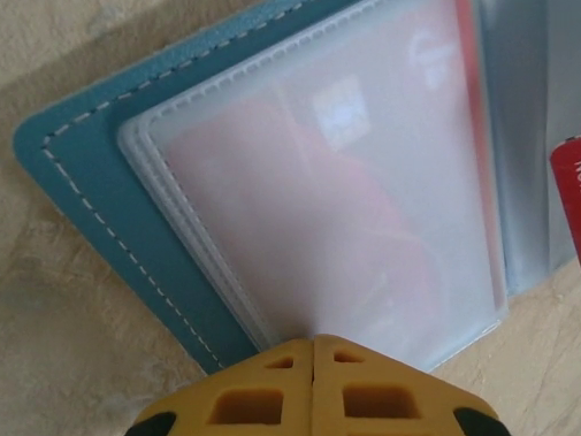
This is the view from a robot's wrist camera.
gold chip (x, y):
not in view
pixel of the open card holder:
column 82, row 189
the surface at column 331, row 331 camera depth:
9.5 centimeters
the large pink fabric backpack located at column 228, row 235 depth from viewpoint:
large pink fabric backpack not visible
